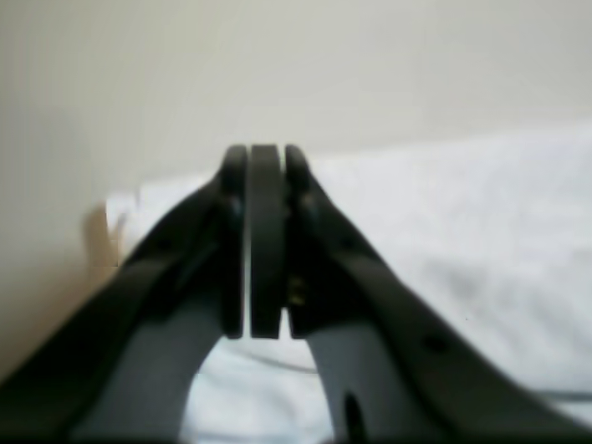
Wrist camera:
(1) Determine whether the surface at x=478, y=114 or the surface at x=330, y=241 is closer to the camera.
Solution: the surface at x=330, y=241
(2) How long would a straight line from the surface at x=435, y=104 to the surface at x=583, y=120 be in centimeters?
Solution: 5.7 centimeters
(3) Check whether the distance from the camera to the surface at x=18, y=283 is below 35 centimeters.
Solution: yep
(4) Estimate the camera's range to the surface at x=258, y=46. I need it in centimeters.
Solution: 23.9 centimeters
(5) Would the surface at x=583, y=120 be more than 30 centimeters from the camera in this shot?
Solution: nope
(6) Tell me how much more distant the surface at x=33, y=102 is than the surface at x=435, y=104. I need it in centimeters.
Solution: 6.0 centimeters
